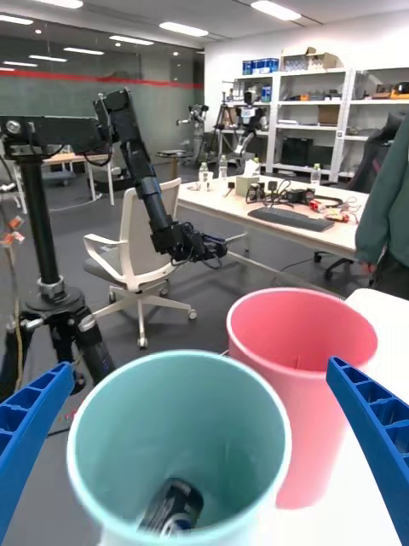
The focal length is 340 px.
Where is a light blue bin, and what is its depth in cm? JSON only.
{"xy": [223, 429], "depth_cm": 33.5}
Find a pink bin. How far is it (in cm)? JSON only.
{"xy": [293, 342], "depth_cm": 46.1}
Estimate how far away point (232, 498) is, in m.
0.346
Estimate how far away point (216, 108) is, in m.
7.740
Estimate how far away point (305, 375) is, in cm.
29.8
